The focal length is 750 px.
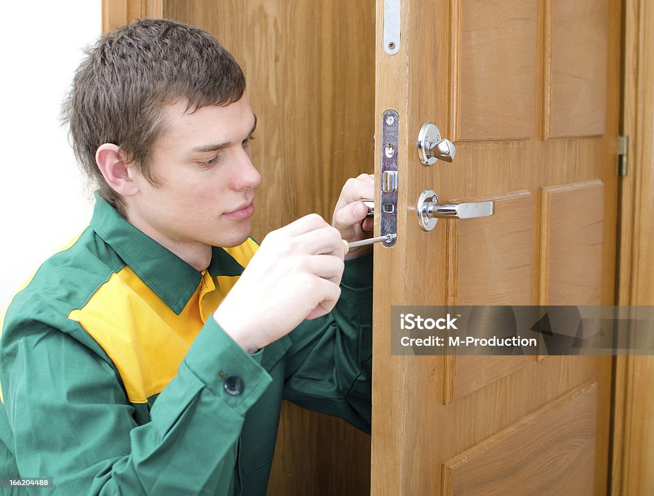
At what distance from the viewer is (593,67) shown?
1.54 metres

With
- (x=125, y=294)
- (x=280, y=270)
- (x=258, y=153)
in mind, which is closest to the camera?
(x=280, y=270)

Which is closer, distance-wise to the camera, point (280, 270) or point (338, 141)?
point (280, 270)

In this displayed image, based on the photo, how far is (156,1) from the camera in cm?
132

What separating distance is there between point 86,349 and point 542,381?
2.74ft

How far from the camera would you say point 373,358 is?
1.02 metres

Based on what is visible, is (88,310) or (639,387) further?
(639,387)

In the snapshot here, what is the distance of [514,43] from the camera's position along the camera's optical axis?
47.5 inches

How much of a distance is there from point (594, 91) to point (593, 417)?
0.69 meters

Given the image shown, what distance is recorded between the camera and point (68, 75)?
128cm

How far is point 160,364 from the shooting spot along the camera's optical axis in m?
1.06

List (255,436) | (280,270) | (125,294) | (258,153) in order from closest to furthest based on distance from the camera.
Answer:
(280,270), (125,294), (255,436), (258,153)

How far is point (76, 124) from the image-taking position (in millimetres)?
1146

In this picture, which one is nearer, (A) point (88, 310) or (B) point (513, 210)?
(A) point (88, 310)

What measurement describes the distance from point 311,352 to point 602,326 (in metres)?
0.74

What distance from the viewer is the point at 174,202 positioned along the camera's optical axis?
108 cm

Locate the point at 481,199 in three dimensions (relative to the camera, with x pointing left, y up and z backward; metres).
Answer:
(-0.24, 0.07, -1.14)

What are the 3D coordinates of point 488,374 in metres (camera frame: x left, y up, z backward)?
(-0.26, -0.20, -1.20)

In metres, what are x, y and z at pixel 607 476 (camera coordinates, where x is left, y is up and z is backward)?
(-0.68, -0.55, -1.80)

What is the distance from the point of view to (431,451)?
109cm

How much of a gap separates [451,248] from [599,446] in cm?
94

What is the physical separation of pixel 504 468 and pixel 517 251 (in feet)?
1.20

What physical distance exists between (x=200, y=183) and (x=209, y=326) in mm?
284
